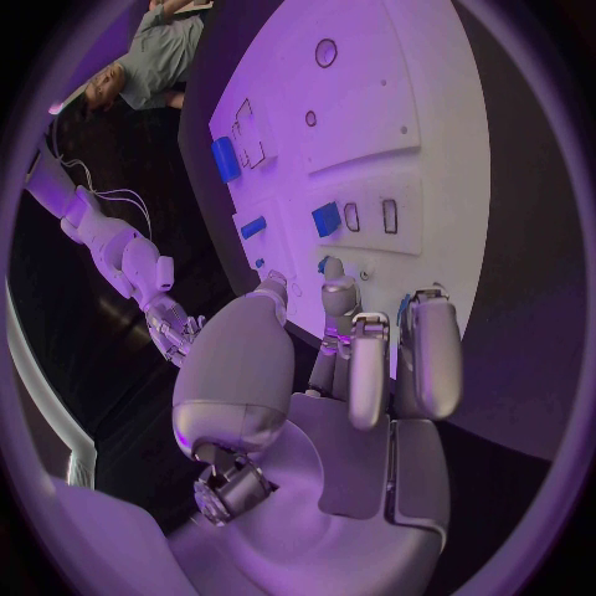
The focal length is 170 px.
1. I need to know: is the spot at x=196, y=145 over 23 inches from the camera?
Nope
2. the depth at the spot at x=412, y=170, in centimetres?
About 9.7 centimetres
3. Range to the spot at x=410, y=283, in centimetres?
About 14.6 centimetres
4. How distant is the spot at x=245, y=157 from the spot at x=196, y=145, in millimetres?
About 267 millimetres
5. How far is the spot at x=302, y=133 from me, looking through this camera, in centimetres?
About 13.6 centimetres
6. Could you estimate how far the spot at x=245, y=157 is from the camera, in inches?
About 7.9 inches
